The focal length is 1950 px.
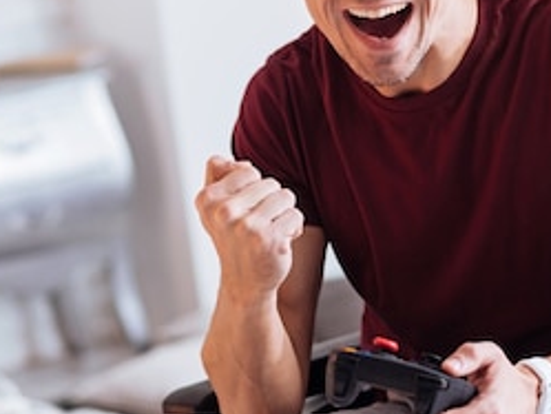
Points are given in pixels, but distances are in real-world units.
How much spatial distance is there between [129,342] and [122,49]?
74 centimetres

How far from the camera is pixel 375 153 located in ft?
6.40

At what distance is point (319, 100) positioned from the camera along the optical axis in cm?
202

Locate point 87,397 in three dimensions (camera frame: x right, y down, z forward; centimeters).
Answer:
(-34, 34, 348)

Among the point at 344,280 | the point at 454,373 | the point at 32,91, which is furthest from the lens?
the point at 32,91

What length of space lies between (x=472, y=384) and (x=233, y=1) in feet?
10.4

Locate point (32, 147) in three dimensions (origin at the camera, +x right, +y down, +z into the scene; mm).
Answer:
(-568, -139, 4572)

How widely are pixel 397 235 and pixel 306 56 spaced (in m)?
0.23

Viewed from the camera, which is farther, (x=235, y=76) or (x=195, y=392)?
(x=235, y=76)

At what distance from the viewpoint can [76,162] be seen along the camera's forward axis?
463 cm

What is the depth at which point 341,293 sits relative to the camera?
7.82 ft

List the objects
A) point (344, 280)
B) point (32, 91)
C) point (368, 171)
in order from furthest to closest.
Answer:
1. point (32, 91)
2. point (344, 280)
3. point (368, 171)

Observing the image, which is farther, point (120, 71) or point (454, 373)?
point (120, 71)

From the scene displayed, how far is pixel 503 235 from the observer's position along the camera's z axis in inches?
74.1

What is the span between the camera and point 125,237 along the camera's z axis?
4.80 m

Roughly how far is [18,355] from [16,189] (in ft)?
2.22

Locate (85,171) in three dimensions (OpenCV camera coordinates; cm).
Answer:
(-45, -8, 464)

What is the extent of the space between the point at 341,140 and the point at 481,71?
164 mm

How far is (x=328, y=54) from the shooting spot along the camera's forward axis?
6.59ft

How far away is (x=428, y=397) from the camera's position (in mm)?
1580

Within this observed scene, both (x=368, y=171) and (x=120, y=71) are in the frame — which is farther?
(x=120, y=71)

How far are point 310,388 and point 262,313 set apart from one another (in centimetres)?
19

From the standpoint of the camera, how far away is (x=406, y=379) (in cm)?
159
